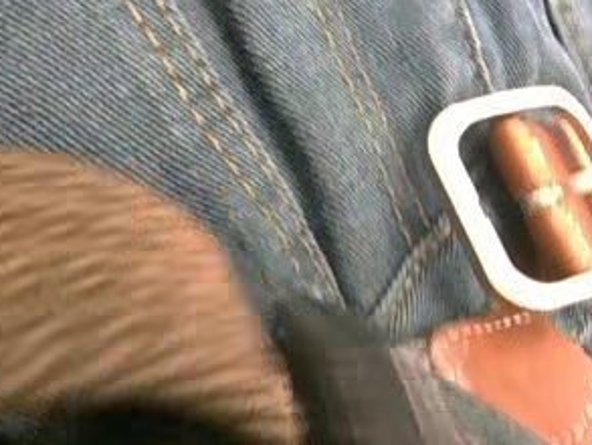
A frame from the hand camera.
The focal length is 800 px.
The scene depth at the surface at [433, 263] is fifteen centimetres.
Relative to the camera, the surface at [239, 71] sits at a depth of thirteen centimetres.
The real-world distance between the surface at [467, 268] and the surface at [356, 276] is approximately three centimetres.
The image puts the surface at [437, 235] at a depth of fifteen centimetres.
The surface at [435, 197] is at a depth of fifteen centimetres.
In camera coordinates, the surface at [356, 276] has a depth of fourteen centimetres.
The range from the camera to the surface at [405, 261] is fourteen centimetres.
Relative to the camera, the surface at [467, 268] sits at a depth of fifteen centimetres.
